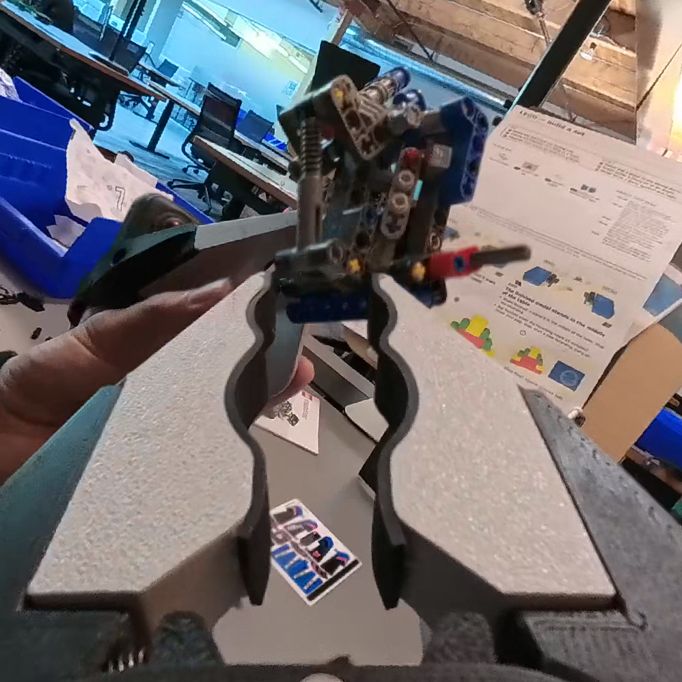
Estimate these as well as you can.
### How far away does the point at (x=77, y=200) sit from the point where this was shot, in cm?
67.5 cm

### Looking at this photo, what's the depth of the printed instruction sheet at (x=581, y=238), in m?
0.679 m

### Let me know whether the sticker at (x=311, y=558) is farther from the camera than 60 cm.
no

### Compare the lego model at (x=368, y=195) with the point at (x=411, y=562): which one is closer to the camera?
the point at (x=411, y=562)

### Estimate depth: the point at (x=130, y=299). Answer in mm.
233 mm

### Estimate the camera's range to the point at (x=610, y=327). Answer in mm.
624 mm

